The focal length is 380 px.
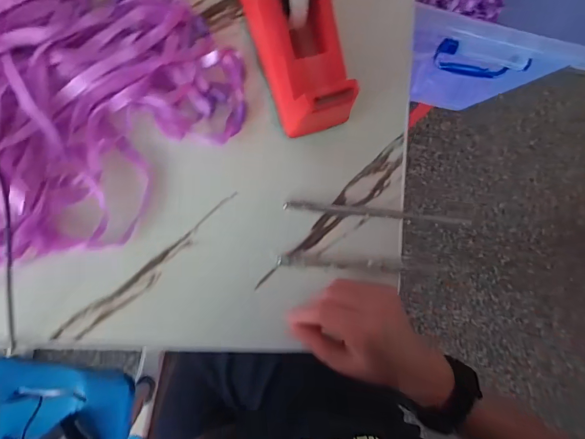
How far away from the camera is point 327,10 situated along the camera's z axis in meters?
0.29

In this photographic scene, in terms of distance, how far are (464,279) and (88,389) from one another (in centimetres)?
100.8

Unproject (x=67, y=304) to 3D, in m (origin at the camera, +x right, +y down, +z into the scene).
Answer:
(-0.184, 0.069, 0.311)

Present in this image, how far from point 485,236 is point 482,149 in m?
0.27

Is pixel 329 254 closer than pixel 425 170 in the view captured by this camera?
Yes

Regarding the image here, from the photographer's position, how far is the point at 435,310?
112.6 centimetres

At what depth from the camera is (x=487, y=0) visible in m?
0.64

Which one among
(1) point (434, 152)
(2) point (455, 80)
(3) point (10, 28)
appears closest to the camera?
(3) point (10, 28)

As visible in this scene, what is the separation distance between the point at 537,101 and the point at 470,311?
2.188 ft

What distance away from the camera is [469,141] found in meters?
1.12

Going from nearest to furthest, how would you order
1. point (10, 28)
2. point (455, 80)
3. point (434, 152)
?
point (10, 28) < point (455, 80) < point (434, 152)

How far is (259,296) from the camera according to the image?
0.34 meters

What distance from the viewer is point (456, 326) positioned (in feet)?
3.73

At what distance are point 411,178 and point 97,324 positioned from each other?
969mm

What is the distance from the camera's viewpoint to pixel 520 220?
1195 millimetres

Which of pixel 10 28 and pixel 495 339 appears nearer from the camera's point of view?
pixel 10 28

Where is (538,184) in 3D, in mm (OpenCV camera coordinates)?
(777, -110, 1196)

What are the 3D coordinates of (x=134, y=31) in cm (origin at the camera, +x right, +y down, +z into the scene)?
(-13.2, -15.7, 31.7)

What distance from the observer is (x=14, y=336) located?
0.30 meters

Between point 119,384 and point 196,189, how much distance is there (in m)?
0.43

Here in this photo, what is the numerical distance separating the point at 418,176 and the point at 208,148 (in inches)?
35.69

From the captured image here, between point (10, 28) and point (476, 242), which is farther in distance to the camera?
point (476, 242)

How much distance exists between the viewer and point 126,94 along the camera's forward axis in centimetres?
31.2
